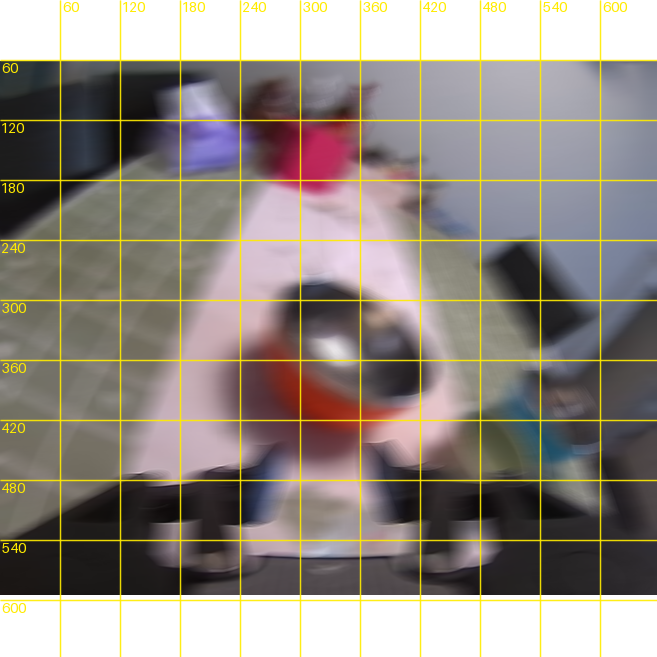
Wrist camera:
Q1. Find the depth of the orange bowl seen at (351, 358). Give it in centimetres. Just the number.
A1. 31.1

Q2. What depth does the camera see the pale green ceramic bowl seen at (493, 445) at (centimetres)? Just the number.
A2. 32.4

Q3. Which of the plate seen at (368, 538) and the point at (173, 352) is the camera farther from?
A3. point at (173, 352)

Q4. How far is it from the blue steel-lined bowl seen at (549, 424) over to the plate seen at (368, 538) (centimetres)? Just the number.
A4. 23.4

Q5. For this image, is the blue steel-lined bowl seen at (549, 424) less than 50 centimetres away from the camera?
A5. Yes.

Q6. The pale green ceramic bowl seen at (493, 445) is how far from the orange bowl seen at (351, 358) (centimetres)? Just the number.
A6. 16.3

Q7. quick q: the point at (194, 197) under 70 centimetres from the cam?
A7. Yes.

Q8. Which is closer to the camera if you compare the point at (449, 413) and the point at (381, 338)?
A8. point at (381, 338)

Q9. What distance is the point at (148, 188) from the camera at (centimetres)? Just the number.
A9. 44.5

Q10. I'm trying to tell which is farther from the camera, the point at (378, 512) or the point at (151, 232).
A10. point at (151, 232)

